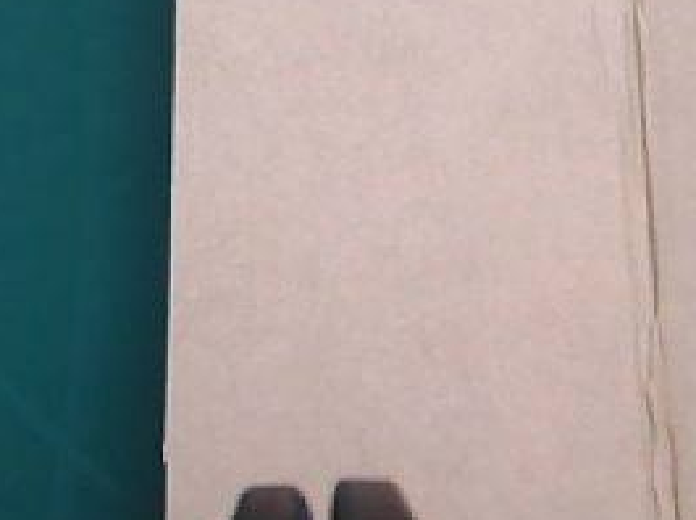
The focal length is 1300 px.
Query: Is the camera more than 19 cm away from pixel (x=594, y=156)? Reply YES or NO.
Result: YES
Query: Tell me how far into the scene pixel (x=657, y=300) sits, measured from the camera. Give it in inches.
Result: approximately 11.8 in
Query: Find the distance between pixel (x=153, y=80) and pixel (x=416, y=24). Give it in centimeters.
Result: approximately 6.9 cm
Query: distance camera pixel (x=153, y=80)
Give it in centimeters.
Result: approximately 33.4 cm
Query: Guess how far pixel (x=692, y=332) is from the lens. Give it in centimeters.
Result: approximately 29.6 cm
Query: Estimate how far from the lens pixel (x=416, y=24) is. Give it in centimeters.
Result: approximately 32.4 cm
